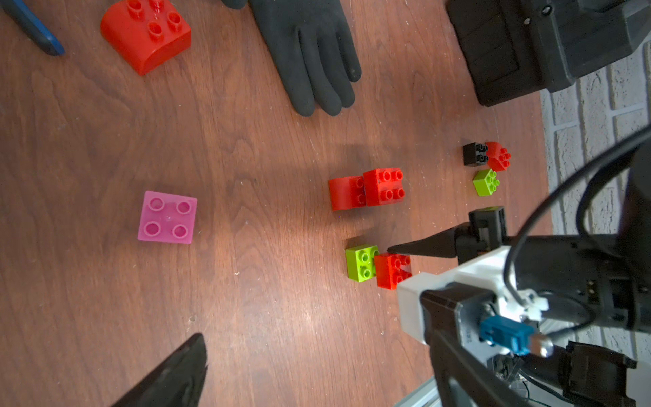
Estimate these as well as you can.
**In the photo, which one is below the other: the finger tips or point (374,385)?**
point (374,385)

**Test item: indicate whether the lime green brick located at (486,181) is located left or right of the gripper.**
right

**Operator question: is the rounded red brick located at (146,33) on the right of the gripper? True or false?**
false

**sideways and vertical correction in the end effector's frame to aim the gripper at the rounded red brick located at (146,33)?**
left 12.1 centimetres, up 11.8 centimetres

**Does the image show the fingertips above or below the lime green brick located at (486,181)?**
below

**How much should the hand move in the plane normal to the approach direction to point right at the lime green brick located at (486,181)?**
right 28.3 centimetres, down 5.0 centimetres

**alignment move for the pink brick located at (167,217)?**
left 10.8 centimetres, up 1.0 centimetres

